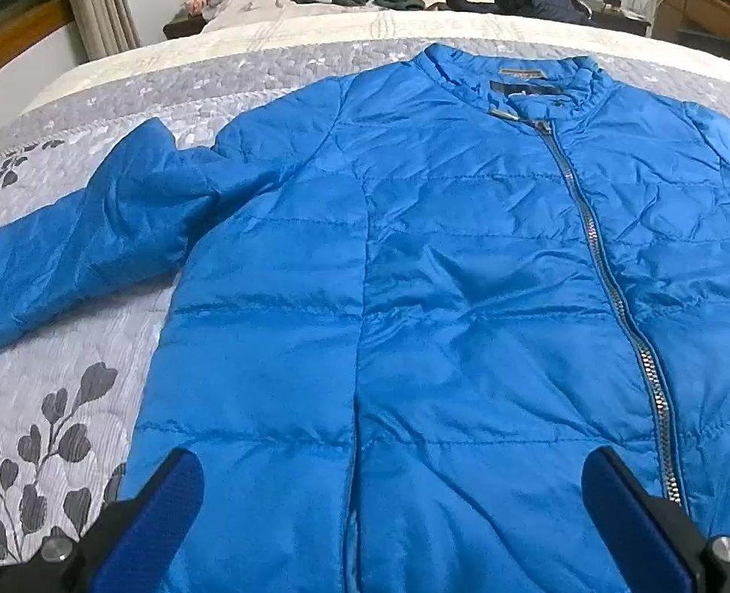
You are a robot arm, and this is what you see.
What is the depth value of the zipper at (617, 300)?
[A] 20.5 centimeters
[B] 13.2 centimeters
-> [A] 20.5 centimeters
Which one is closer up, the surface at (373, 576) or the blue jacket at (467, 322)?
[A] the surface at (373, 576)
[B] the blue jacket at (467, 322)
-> [A] the surface at (373, 576)
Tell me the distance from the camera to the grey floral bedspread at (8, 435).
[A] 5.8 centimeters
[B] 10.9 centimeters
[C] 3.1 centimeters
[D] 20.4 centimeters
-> [D] 20.4 centimeters
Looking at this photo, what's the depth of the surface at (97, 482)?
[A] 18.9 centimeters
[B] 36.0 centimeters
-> [A] 18.9 centimeters
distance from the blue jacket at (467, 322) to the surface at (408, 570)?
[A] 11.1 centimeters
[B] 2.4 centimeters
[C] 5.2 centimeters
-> [A] 11.1 centimeters
